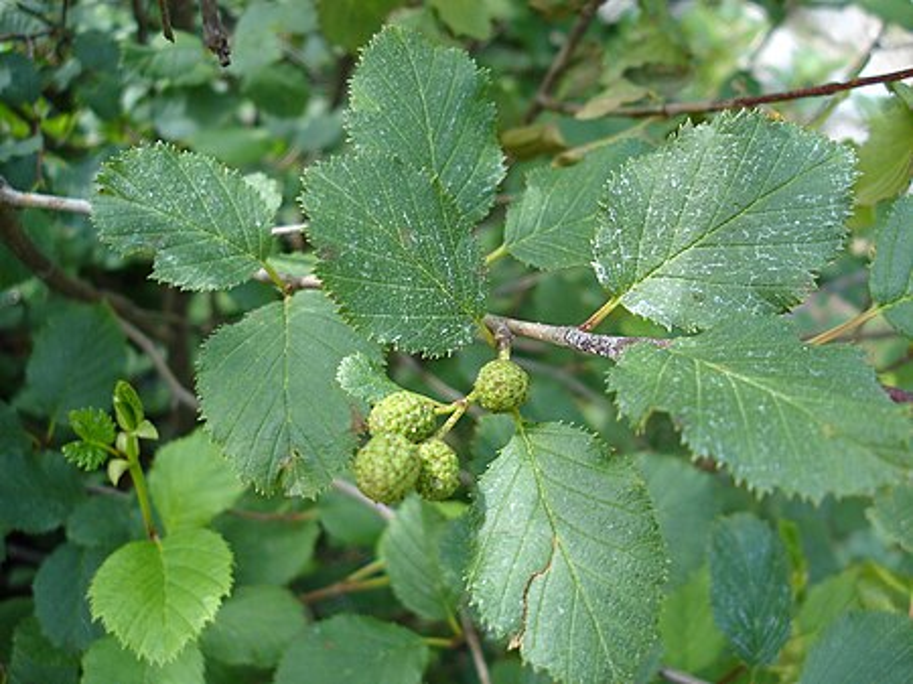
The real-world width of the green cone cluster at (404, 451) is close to 2.1 centimeters.
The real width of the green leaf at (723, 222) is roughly 4.1 centimeters.
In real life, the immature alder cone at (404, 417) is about 1.4 centimeters long.
